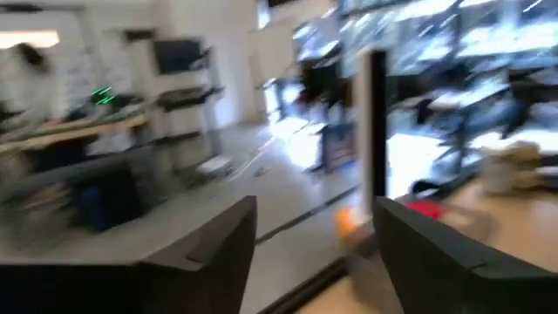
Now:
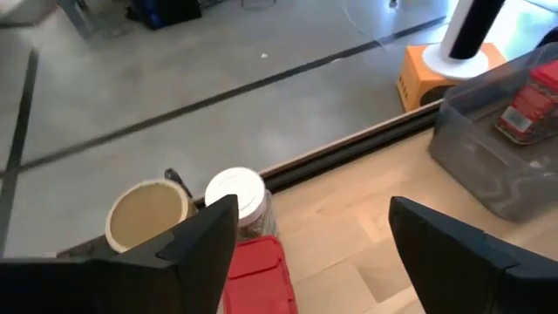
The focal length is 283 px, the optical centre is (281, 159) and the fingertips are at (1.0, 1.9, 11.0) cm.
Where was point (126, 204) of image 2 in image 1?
out of view
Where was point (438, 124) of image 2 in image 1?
[348, 271]
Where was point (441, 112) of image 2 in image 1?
[347, 263]
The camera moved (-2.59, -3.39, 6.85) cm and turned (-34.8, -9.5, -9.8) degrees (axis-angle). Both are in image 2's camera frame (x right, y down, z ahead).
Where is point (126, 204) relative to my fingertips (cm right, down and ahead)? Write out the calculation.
Match in image 1: out of view, so can't triangulate
Depth ≈ 20.9 cm
Right of the camera = (x − centre x) × depth ÷ focal length = (126 − 281) × 20.9 ÷ 283 = -11.4 cm
Down from the camera = (y − centre y) × depth ÷ focal length = (204 − 159) × 20.9 ÷ 283 = 3.3 cm
From the fingertips = (right, down, depth) − fingertips = (-11.4, 3.3, 20.9) − (1.0, 1.9, 11.0) = (-12.4, 1.4, 9.9) cm
Would closing now pinch that exact spot? no
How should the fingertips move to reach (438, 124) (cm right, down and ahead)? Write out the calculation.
Match in image 1: (348, 271)
Lens distortion: small
Without the rotation = (348, 271) rotated by (34.8, 9.5, 9.8) degrees = (390, 108)
Disparity in x = 390 − 438 = -48 px
Pixels from centre = 390 − 281 = 109 px
Depth = (focal length × move right − pixels from centre × move ahead) ÷ disparity = (283 × (-2.59) − 109 × 6.85) ÷ (-48) = (-732.97 − 746.65) ÷ (-48) = -1479.62 ÷ (-48) = 30.8 cm
Right of the camera = (x − centre x) × depth ÷ focal length = (438 − 281) × 30.8 ÷ 283 = 17.1 cm
Down from the camera = (y − centre y) × depth ÷ focal length = (124 − 159) × 30.8 ÷ 283 = -3.8 cm
From the fingertips = (right, down, depth) − fingertips = (17.1, -3.8, 30.8) − (1.0, 1.9, 11.0) = (16.1, -5.7, 19.8) cm
Would closing now pinch that exact spot? no
